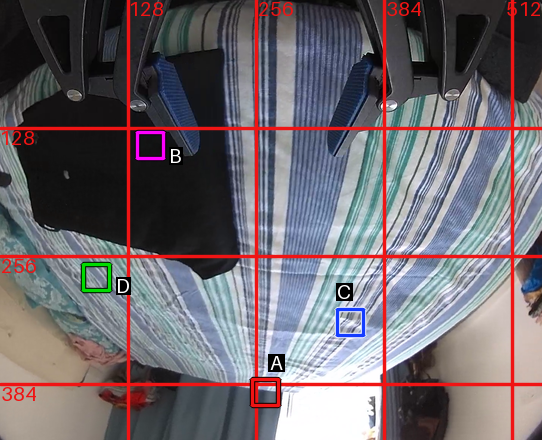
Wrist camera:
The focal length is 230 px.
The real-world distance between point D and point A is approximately 203.0 cm.
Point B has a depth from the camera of 18.2 cm.
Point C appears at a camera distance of 44.3 cm.
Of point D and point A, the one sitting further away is point A.
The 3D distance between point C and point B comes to 47.3 cm.
